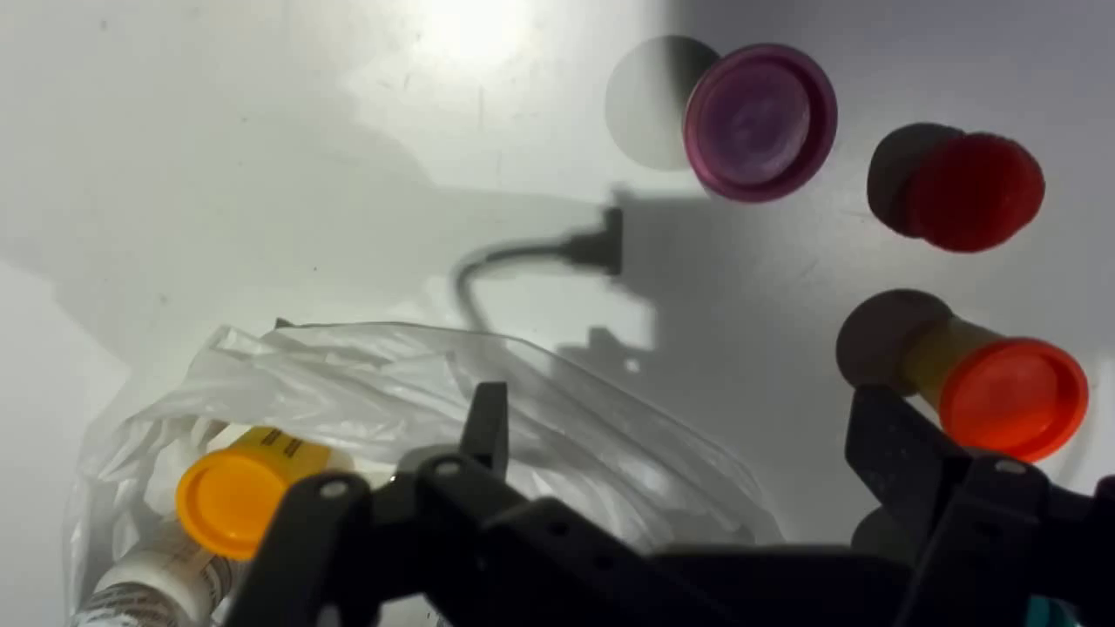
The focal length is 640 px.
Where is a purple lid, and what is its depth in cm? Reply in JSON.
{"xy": [760, 114], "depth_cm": 21.7}
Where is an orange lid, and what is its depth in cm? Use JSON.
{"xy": [230, 486], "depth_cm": 27.0}
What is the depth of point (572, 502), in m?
0.272
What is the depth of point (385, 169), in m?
0.279
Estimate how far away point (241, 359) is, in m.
0.259
